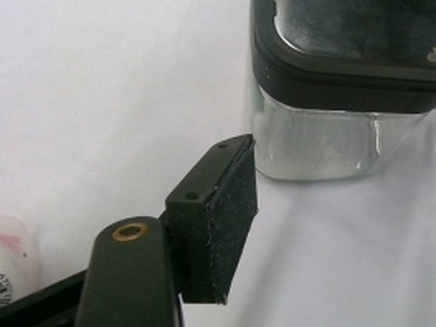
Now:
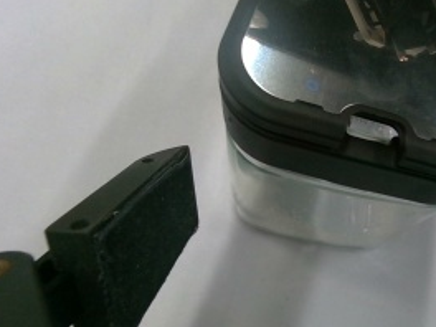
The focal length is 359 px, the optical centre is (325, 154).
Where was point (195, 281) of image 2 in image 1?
[203, 136]
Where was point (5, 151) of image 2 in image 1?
[71, 33]
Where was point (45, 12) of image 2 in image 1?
out of view
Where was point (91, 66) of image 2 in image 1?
out of view
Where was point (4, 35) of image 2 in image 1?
out of view
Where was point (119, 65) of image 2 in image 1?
out of view
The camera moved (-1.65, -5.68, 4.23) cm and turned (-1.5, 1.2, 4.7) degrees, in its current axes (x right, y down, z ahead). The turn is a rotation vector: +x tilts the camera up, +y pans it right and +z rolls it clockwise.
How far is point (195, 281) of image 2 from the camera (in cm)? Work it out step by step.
Same point in image 1: (203, 136)
Lens distortion: small
Corrected for the turn = (203, 136) rotated by (1.5, -1.2, -4.7) degrees = (193, 137)
Parallax in y = 137 - 281 = -144 px
Pixels from centre = 137 - 154 = -17 px
Depth = (focal length · move down - pixels from centre · move ahead) / parallax = (359 · (-5.68) - (-17) · 4.23) / (-144) = (-2039.12 - (-71.91)) / (-144) = -1967.21 / (-144) = 13.7 cm
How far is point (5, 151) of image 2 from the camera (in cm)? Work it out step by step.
Same point in image 1: (71, 33)
Lens distortion: small
Corrected for the turn = (71, 33) rotated by (1.5, -1.2, -4.7) degrees = (48, 43)
Parallax in y = 43 - 151 = -108 px
Pixels from centre = 43 - 154 = -111 px
Depth = (focal length · move down - pixels from centre · move ahead) / parallax = (359 · (-5.68) - (-111) · 4.23) / (-108) = (-2039.12 - (-469.53)) / (-108) = -1569.59 / (-108) = 14.5 cm
